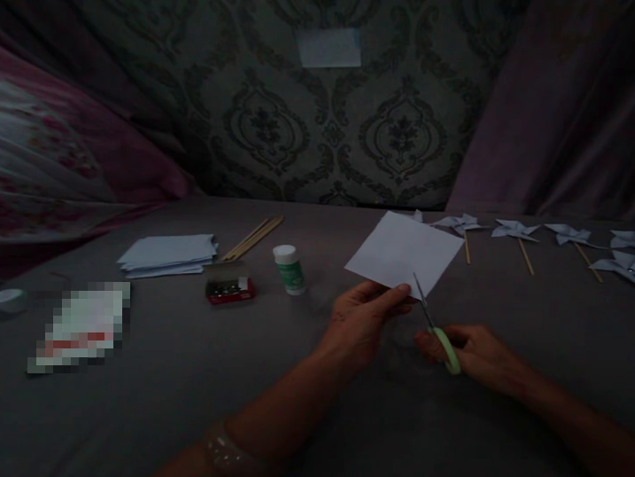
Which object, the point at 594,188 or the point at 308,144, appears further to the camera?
the point at 308,144

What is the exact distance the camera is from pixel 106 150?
0.705 meters

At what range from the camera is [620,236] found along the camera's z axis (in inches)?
19.31

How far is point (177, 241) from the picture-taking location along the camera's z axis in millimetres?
611

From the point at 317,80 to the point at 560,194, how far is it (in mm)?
672

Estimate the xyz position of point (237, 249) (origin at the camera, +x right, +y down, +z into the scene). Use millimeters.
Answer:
(-139, 31, 576)

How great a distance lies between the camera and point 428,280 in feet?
0.924

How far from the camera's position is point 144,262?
53.9 centimetres

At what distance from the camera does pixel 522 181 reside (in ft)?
1.940

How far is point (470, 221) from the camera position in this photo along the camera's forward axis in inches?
23.22

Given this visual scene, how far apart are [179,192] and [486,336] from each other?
33.13 inches

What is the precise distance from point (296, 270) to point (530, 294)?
35.4 centimetres

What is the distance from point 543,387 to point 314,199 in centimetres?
83.6

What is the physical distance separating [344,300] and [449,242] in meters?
0.144

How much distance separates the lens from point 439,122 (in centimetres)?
67.0

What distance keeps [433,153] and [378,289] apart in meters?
0.603

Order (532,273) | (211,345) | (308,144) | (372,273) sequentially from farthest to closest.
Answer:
(308,144), (532,273), (211,345), (372,273)

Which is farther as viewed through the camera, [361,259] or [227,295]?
[227,295]

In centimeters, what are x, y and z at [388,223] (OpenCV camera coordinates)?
(8.2, -2.4, 32.2)

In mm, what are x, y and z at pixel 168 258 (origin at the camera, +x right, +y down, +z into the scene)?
(-236, 48, 548)

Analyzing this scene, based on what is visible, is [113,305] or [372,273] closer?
[372,273]

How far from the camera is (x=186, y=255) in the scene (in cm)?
55.3

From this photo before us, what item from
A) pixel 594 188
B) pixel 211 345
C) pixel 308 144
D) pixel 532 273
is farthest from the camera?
pixel 308 144
